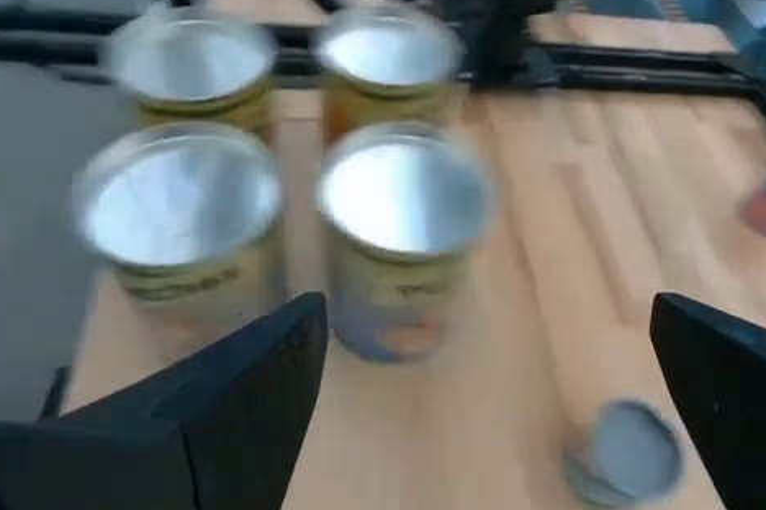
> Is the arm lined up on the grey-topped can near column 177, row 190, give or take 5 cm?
No.
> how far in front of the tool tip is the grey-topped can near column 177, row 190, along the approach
Approximately 8.4 cm.
